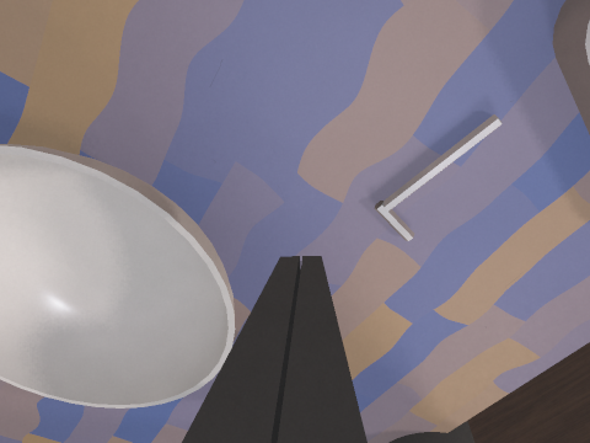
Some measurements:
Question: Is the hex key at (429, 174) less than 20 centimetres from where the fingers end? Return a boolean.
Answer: True

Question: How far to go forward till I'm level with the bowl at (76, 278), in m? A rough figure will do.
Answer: 0.06 metres.

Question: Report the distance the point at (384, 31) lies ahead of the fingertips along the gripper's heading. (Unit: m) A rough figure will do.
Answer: 0.07 metres.

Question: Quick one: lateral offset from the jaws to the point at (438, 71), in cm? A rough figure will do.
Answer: Right by 5 centimetres.

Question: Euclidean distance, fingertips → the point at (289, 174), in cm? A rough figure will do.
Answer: 6 centimetres.

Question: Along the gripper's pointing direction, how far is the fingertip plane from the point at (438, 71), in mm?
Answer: 65 millimetres.

